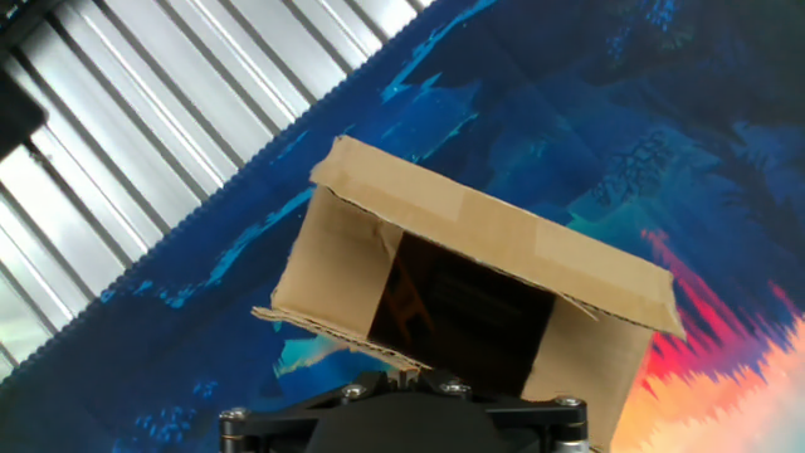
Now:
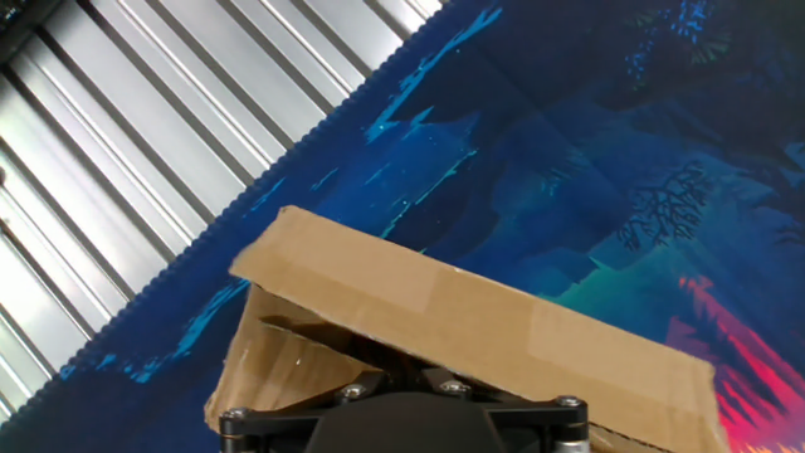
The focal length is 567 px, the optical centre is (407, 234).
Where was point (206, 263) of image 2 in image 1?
[237, 203]
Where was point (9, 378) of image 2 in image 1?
[51, 300]
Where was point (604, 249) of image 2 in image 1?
[580, 204]
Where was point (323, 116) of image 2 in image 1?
[343, 77]
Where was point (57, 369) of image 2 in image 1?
[97, 293]
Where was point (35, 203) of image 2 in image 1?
[76, 142]
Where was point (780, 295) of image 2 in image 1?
[722, 247]
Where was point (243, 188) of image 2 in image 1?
[270, 138]
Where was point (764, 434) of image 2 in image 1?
[703, 362]
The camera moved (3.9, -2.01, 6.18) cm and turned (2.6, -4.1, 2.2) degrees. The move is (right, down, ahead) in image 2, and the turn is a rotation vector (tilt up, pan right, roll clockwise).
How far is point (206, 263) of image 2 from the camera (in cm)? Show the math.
In image 1: (237, 203)
Lens distortion: small
Without the rotation = (237, 203) rotated by (-2.6, 4.1, -2.2) degrees = (280, 235)
Parallax in x = 280 − 206 = 74 px
Pixels from centre = 280 − 407 = -127 px
Depth = (focal length × move right − pixels from centre × move ahead) ÷ parallax = (567 × 3.9 − (-127) × 6.18) ÷ 74 = (2211.3 − (-784.86)) ÷ 74 = 2996.16 ÷ 74 = 40.5 cm
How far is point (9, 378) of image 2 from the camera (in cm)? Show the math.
In image 1: (51, 300)
Lens distortion: small
Without the rotation = (51, 300) rotated by (-2.6, 4.1, -2.2) degrees = (106, 335)
Parallax in x = 106 − 9 = 97 px
Pixels from centre = 106 − 407 = -301 px
Depth = (focal length × move right − pixels from centre × move ahead) ÷ parallax = (567 × 3.9 − (-301) × 6.18) ÷ 97 = (2211.3 − (-1860.18)) ÷ 97 = 4071.48 ÷ 97 = 42.0 cm
